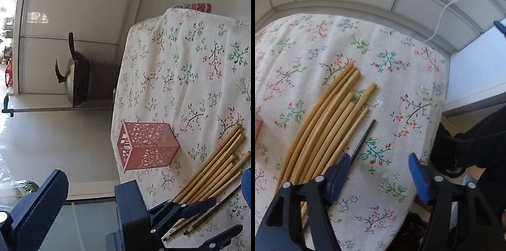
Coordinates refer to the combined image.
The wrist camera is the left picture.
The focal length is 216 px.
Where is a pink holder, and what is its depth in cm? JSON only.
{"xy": [146, 145], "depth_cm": 39.1}
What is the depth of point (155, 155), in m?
0.415
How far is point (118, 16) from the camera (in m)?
1.277
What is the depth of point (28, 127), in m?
1.061
